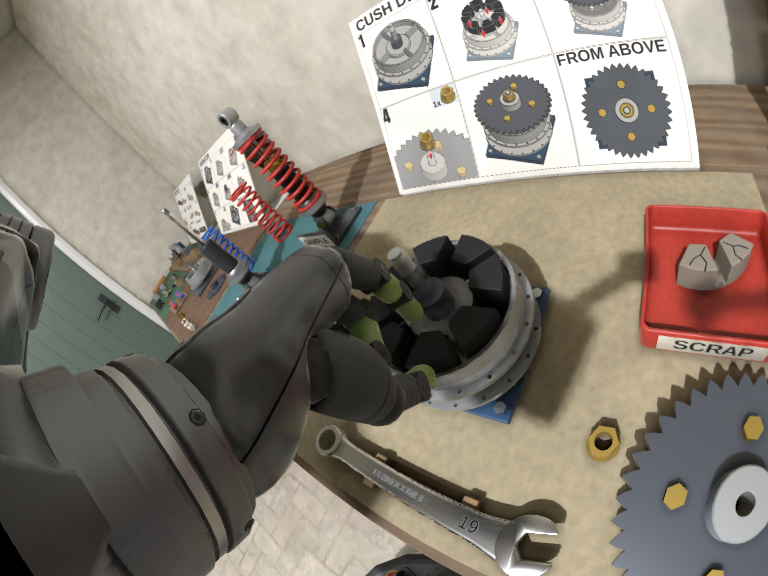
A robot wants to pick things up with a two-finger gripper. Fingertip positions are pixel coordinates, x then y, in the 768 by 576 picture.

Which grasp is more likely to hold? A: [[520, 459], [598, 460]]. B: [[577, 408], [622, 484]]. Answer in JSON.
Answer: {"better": "B", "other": "finger_hits_object"}

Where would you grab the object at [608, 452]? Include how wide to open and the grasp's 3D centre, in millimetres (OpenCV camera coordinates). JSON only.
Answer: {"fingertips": [[574, 445], [632, 441]], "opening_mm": 41, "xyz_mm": [144, 103, 168]}

